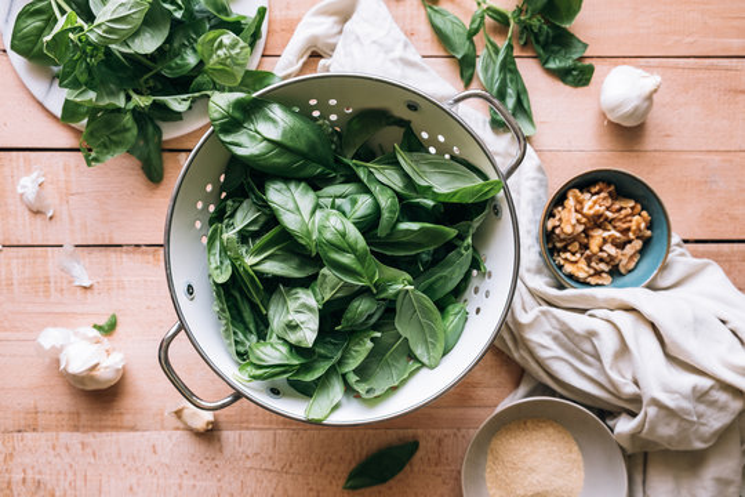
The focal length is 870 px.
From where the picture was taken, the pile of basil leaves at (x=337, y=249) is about 22.3 in away.
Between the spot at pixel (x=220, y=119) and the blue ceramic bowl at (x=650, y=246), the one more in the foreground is the spot at pixel (x=220, y=119).
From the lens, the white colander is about 24.9 in away.
